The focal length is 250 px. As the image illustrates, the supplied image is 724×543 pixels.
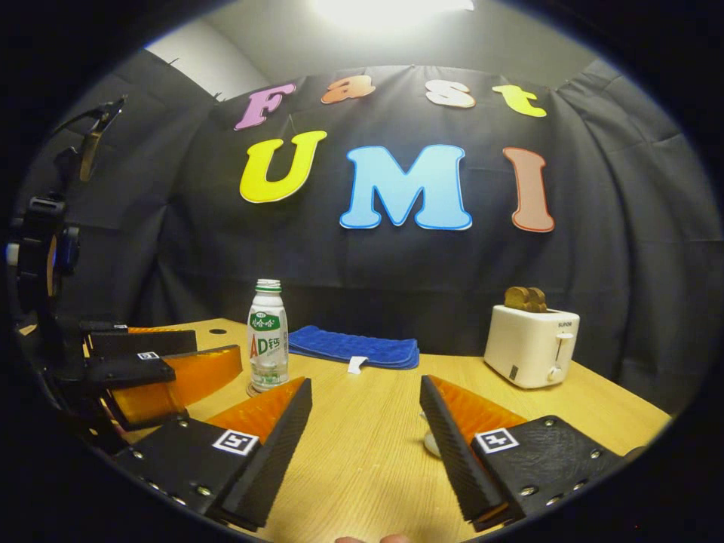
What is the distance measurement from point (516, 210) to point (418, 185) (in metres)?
0.294

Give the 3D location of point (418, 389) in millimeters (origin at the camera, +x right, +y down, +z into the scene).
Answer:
(101, 238, 371)

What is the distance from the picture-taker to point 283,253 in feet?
2.262

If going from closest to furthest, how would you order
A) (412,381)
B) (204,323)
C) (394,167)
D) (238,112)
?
1. (412,381)
2. (394,167)
3. (204,323)
4. (238,112)

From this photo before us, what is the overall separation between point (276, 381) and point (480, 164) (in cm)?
78.3

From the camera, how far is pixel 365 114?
0.700 meters

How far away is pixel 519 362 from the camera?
13.09 inches

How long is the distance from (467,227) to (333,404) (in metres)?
0.552

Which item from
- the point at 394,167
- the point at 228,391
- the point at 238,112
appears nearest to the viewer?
the point at 228,391

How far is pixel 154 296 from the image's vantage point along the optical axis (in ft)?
2.211

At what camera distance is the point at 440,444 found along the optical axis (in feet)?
0.263

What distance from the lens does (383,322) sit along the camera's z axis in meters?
0.627

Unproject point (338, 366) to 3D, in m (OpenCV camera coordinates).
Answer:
(-0.051, 0.232, 0.475)

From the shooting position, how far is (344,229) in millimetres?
650

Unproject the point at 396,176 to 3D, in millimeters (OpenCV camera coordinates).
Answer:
(98, -308, 633)

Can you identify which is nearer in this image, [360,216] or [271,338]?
[271,338]

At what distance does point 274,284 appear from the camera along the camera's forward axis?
319 millimetres

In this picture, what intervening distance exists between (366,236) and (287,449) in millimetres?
595

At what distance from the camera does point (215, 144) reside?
2.692 ft

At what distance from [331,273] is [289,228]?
204mm

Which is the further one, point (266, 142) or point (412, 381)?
point (266, 142)

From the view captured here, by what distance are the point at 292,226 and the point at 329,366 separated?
0.460m

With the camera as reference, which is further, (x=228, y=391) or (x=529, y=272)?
(x=529, y=272)
